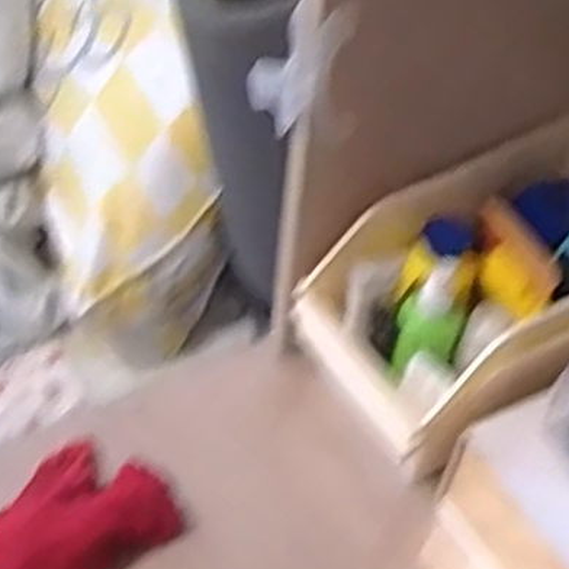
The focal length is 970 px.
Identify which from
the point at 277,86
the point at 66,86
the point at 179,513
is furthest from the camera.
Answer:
the point at 66,86

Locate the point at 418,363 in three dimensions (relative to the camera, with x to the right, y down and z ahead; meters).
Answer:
(0.098, 0.058, 0.709)

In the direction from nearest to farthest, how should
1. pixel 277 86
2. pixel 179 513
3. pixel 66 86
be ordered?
1. pixel 277 86
2. pixel 179 513
3. pixel 66 86

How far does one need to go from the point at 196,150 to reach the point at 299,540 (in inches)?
17.71

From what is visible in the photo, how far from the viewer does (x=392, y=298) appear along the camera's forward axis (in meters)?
0.733

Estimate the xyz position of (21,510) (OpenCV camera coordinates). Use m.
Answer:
(-0.189, 0.162, 0.683)

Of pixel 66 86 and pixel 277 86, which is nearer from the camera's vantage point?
pixel 277 86

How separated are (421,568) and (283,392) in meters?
0.180

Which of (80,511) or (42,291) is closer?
(80,511)

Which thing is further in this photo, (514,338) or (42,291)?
(42,291)

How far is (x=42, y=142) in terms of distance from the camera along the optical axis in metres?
1.153

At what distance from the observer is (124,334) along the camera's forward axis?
1.114m

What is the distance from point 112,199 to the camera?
1060 millimetres

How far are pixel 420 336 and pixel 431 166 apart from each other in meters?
0.134

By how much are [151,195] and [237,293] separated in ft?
0.841

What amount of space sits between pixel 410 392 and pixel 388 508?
0.334ft

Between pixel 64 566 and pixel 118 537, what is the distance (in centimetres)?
4.1

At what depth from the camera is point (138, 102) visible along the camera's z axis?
1.045m

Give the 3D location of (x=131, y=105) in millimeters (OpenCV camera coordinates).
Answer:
(-164, -191, 1054)

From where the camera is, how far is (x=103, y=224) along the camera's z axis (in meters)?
1.059

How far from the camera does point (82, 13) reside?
113.0 cm

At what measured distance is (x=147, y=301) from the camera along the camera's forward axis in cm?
108.9

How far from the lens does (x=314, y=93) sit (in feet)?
2.054
